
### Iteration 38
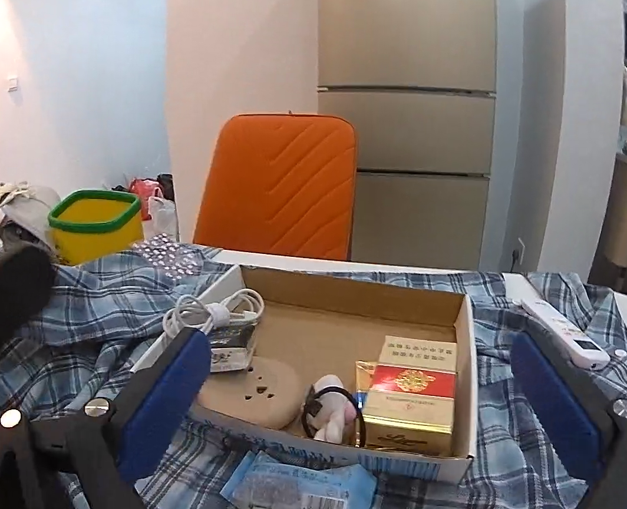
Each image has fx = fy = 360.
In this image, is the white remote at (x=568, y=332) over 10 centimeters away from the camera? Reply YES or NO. YES
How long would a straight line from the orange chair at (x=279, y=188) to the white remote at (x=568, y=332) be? 54.7 centimeters
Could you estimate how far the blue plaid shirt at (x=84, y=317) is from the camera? 29.5 centimeters
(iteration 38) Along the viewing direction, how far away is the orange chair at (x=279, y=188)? 68.0 centimeters
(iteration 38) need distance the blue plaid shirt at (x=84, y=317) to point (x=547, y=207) 127.5 centimeters

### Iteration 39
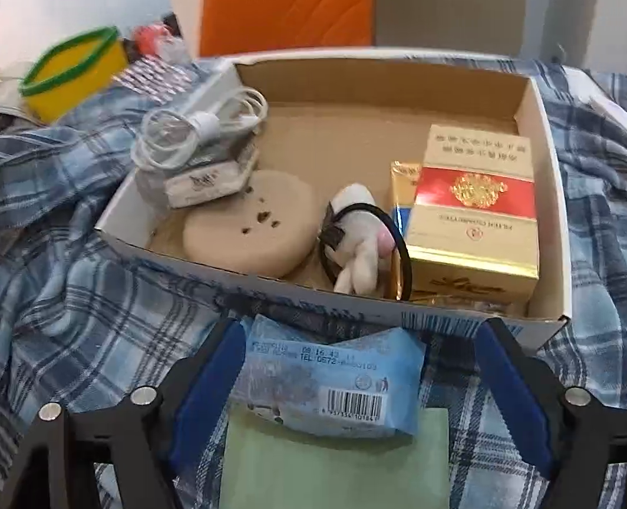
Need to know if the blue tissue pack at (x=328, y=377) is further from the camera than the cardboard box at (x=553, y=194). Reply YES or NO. NO
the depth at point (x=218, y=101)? 26.7 centimeters
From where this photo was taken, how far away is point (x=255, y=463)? 13.7 centimeters
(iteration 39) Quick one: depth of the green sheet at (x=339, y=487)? 12.3 centimeters

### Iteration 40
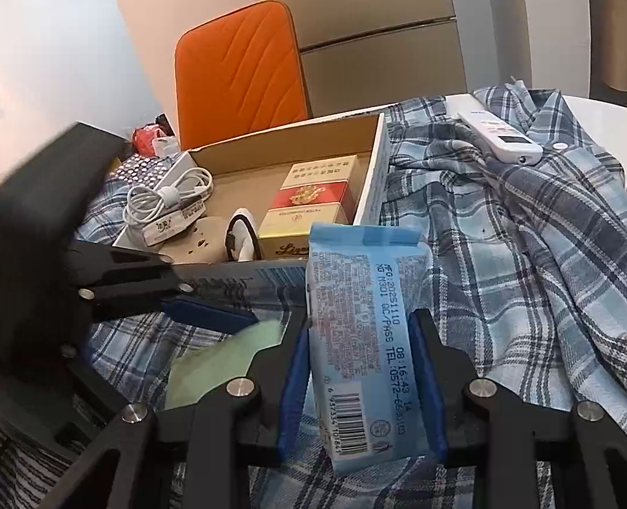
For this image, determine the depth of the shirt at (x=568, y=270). 16.6 centimeters
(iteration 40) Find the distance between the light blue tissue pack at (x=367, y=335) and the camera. 10.0 centimeters
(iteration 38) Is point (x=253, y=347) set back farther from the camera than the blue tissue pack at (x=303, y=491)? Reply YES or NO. YES
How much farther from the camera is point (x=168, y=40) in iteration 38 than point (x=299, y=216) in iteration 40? 125.4 centimeters
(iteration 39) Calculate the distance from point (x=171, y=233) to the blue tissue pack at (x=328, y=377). 15.5 centimeters
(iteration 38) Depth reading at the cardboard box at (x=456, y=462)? 16.9 centimeters
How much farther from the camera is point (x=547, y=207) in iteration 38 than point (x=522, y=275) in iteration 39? 92.0 centimeters
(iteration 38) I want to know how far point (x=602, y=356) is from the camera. 22.3 centimeters
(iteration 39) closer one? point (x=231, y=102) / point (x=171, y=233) point (x=171, y=233)
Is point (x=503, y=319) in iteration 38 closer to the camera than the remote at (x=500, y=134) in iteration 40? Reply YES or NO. NO
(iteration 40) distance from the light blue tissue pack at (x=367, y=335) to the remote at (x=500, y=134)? 23.9 centimeters
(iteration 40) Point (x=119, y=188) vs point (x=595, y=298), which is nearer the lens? point (x=595, y=298)
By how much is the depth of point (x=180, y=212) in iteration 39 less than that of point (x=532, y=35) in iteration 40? 58.8 centimeters
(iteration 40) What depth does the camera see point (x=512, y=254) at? 20.2 centimeters
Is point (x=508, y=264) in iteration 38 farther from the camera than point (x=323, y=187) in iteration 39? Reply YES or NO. YES
